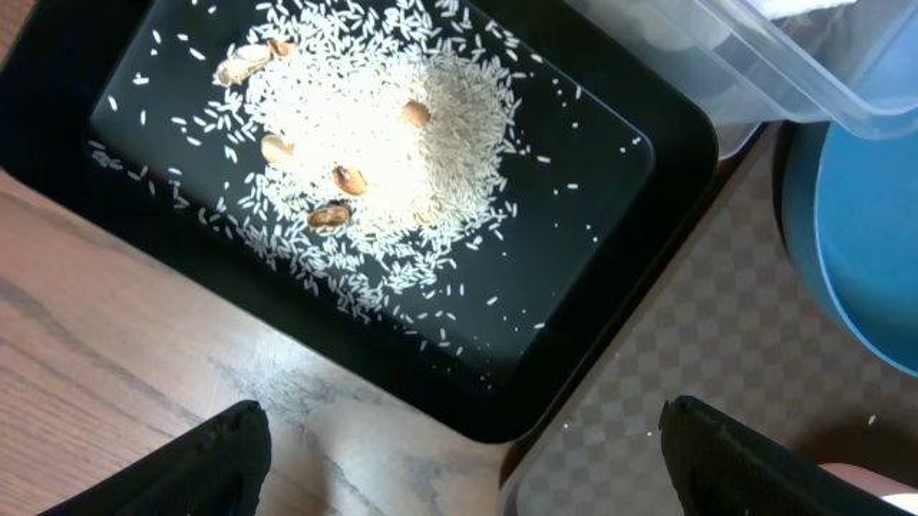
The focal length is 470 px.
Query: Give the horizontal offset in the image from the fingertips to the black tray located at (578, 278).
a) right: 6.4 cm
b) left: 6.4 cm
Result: a)
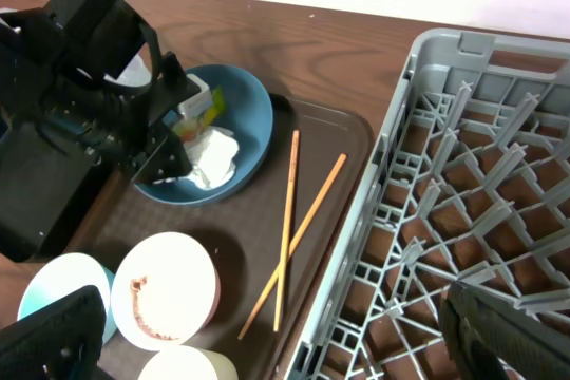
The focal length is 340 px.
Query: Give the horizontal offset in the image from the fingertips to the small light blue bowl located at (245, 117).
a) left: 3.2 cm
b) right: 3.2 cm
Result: a)
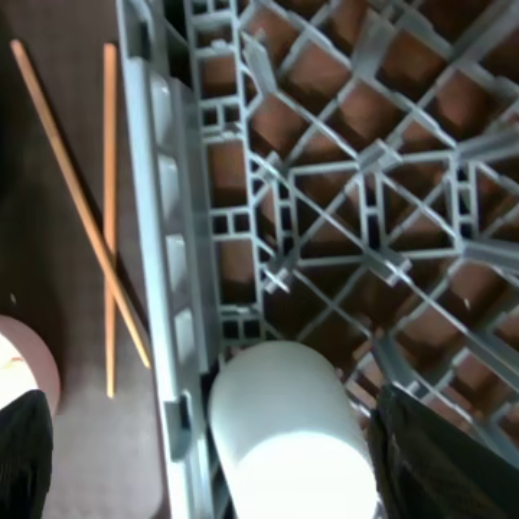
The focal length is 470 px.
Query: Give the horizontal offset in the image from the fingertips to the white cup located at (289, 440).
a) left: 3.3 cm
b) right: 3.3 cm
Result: b)
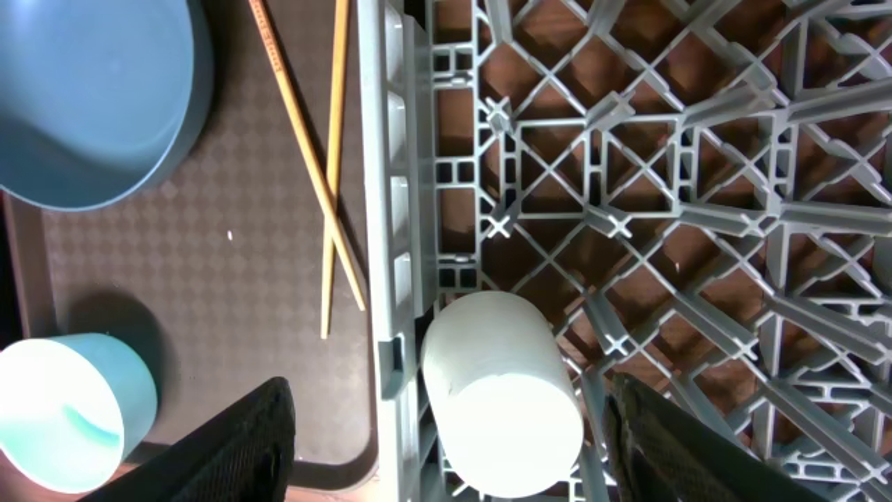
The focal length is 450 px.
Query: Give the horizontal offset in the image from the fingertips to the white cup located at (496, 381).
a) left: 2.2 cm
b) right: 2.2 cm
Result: b)
